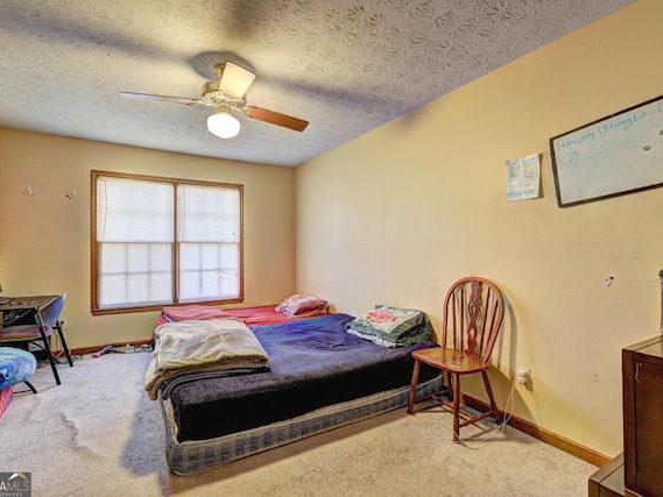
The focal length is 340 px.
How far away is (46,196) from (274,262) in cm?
284

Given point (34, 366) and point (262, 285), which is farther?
point (262, 285)

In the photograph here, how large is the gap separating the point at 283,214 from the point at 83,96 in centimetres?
288

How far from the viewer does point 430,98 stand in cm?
288

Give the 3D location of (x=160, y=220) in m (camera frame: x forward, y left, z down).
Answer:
(4.38, 2.24, -0.37)

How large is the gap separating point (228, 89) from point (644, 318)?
2.75 metres

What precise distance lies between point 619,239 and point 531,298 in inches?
23.9

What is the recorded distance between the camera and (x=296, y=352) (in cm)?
268

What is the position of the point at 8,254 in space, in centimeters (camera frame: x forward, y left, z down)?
(359, 347, 6)

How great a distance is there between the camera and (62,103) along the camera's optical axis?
2930 millimetres

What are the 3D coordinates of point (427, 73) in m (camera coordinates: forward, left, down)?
(2.46, -0.70, -1.28)

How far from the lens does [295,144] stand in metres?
4.11

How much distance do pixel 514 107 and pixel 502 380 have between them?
1919 mm

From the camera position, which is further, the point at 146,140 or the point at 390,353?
the point at 146,140

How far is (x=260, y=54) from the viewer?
2.18 m

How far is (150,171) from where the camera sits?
427cm

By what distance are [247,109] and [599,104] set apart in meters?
2.20

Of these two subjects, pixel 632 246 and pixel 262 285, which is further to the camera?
pixel 262 285

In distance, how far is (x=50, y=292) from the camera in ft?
12.4

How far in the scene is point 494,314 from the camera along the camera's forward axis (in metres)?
2.40

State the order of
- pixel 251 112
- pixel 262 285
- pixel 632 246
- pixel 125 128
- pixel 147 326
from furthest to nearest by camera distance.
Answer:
pixel 262 285 → pixel 147 326 → pixel 125 128 → pixel 251 112 → pixel 632 246

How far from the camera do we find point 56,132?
366 cm

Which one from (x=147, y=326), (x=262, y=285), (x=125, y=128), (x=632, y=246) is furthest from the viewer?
(x=262, y=285)
